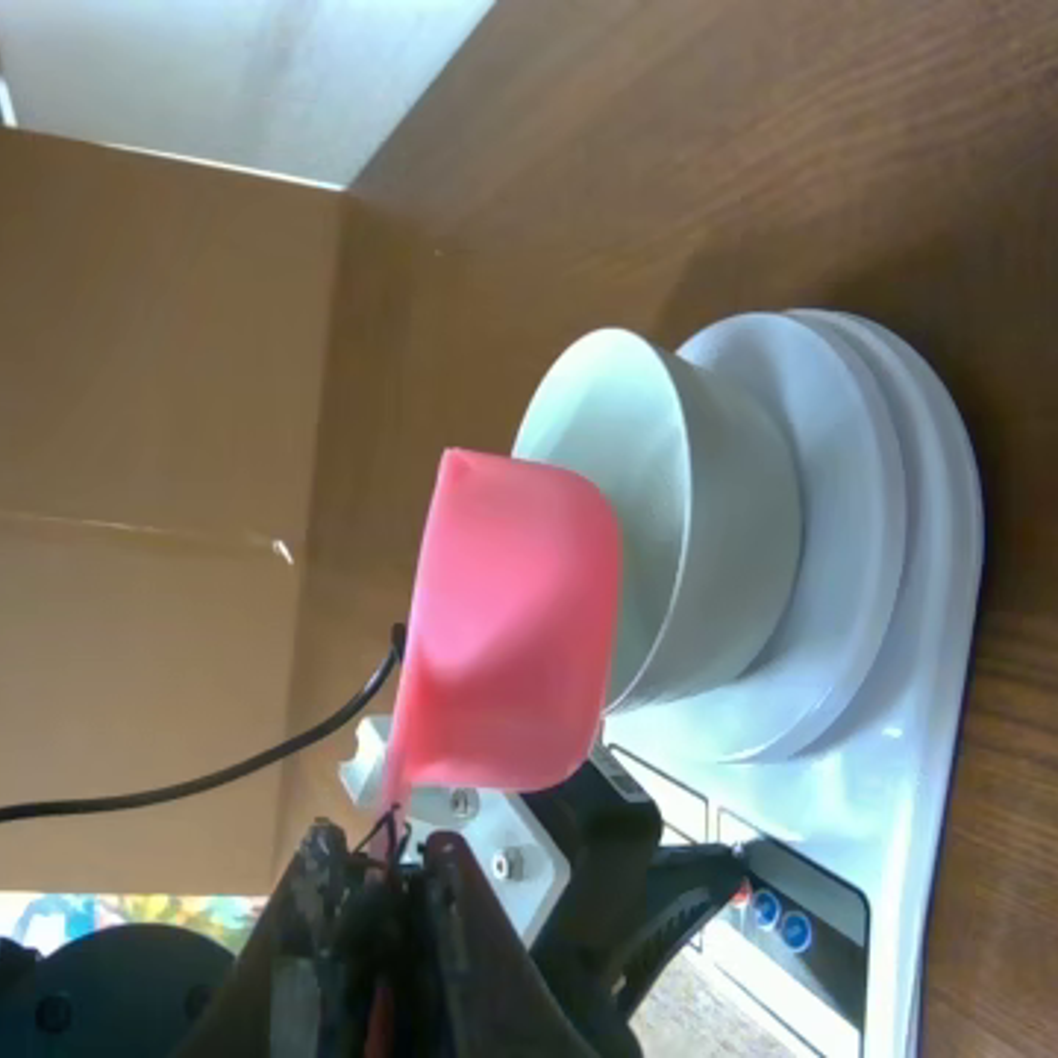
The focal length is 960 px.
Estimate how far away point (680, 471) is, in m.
0.248
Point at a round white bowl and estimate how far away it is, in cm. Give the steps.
Location: (636, 421)
Edge pixels: (605, 331), (735, 675)
Apparent size = √((735 − 605)² + (675 − 331)²) = 368 px
Real size ≈ 10.8 cm
Distance = focal length × real size ÷ apparent size = 960 × 10.8 ÷ 368 = 28.2 cm
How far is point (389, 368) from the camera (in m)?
0.841
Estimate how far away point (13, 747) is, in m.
1.020
